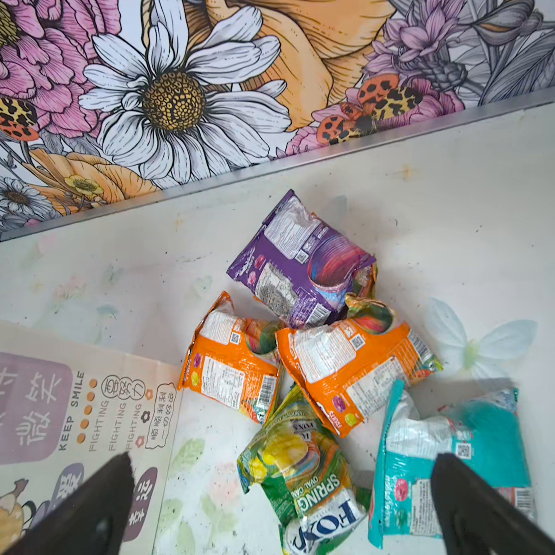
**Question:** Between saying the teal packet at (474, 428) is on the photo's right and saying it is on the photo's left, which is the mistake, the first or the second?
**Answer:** the second

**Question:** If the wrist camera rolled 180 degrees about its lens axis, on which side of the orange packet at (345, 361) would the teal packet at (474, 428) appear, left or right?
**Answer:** left

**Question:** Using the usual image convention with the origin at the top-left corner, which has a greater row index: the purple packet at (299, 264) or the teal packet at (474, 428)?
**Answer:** the teal packet

